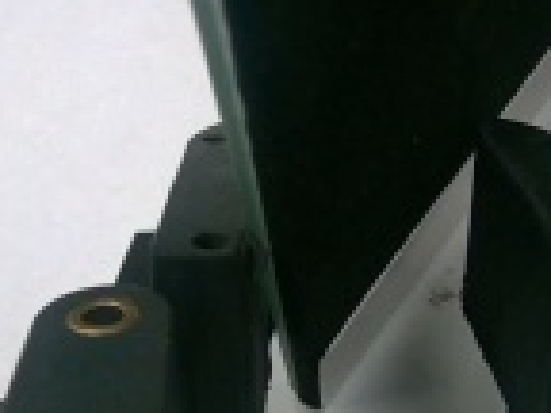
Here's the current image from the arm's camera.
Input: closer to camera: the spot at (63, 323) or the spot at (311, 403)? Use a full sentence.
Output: Of the spot at (63, 323) and the spot at (311, 403), the one in front from the camera's view is the spot at (63, 323).
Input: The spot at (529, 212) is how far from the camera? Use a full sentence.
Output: Along the camera's viewing axis, the spot at (529, 212) is 0.084 m out.
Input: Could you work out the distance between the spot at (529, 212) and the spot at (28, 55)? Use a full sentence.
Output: The vector from the spot at (529, 212) to the spot at (28, 55) has a length of 0.131 m.
